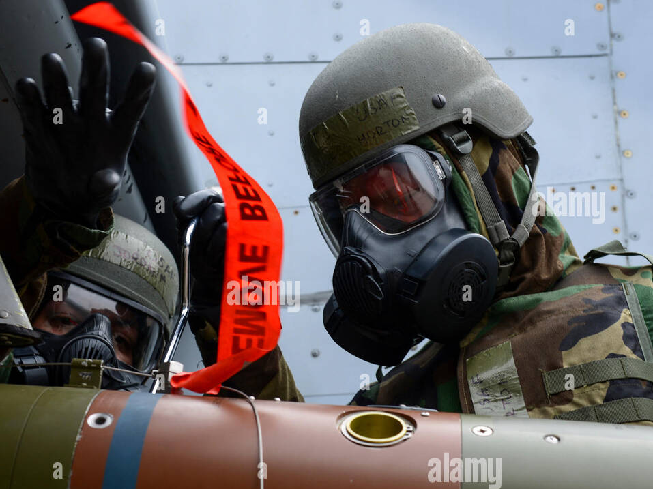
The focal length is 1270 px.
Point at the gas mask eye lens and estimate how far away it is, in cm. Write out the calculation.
Position in the image: (382, 194)
Opposite edges: (315, 215), (437, 176)
Size in pixels = sqrt((437 - 315)^2 + (215 - 176)^2) = 128 px
Actual size: about 14.4 cm
Distance from the camera = focal length * actual size / size in pixels = 1270 * 14.4 / 128 = 142.9 cm
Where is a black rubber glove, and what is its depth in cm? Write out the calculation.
Position in the image: (80, 136)
Opposite edges: (63, 219), (98, 38)
Size in pixels = sqrt((98 - 63)^2 + (219 - 38)^2) = 184 px
Actual size: about 17.6 cm
Distance from the camera = focal length * actual size / size in pixels = 1270 * 17.6 / 184 = 121.5 cm
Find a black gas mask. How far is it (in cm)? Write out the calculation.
Position in the image: (402, 256)
Opposite edges: (389, 150), (404, 357)
Size in pixels = sqrt((404 - 389)^2 + (357 - 150)^2) = 208 px
Actual size: about 22.9 cm
Distance from the camera = focal length * actual size / size in pixels = 1270 * 22.9 / 208 = 139.8 cm
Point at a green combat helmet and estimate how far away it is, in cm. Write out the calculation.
Position in the image: (413, 108)
Opposite edges: (318, 74), (537, 163)
Size in pixels = sqrt((537 - 318)^2 + (163 - 74)^2) = 236 px
Actual size: about 27.5 cm
Distance from the camera = focal length * actual size / size in pixels = 1270 * 27.5 / 236 = 148.0 cm
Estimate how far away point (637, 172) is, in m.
1.902
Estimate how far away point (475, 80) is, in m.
1.507
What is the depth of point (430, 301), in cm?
135.5
